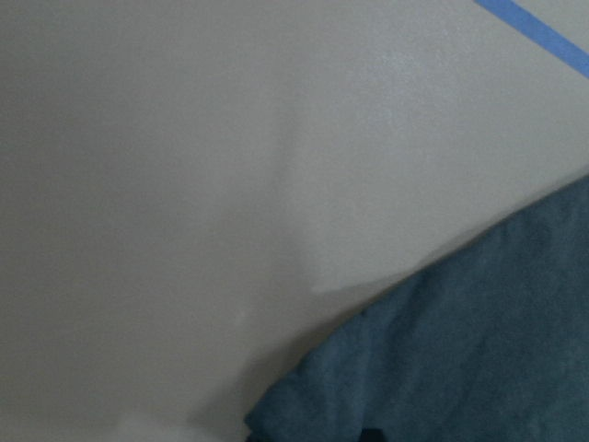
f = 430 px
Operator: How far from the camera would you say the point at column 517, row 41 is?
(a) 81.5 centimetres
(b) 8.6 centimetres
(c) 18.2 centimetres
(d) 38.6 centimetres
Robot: c
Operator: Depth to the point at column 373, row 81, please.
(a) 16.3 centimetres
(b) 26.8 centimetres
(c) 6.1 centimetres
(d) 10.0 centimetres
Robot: a
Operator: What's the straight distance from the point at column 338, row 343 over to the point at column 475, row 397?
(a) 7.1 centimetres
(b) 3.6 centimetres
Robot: a
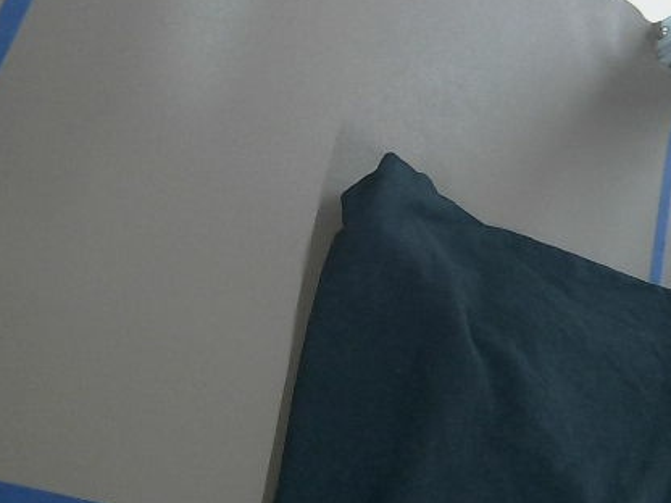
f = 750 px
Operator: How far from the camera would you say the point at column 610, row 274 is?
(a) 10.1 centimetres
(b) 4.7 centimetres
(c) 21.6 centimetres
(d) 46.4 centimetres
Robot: d
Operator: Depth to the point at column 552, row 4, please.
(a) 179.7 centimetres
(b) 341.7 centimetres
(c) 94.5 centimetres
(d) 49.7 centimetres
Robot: d
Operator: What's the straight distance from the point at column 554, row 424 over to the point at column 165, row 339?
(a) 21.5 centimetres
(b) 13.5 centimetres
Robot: a
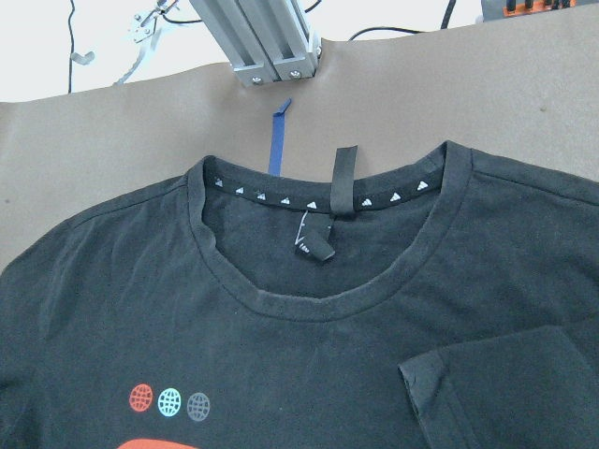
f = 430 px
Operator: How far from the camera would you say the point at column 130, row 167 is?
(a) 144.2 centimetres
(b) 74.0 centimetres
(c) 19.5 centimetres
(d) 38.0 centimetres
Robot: d
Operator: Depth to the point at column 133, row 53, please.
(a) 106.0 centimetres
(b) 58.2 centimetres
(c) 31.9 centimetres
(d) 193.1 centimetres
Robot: b
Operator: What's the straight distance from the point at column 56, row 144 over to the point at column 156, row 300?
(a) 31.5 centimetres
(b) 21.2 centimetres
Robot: b
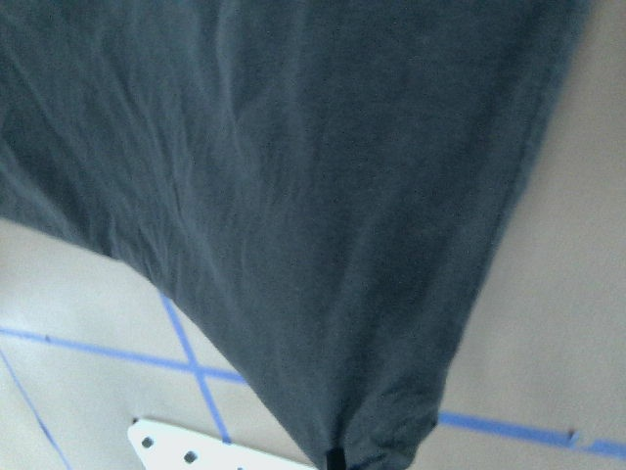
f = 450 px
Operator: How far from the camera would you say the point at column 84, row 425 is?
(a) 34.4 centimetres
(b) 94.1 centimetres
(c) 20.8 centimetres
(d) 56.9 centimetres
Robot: d
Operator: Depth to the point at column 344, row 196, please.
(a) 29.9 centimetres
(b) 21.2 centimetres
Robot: b
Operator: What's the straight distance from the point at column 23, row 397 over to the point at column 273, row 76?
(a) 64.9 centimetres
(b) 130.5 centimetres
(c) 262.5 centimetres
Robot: a
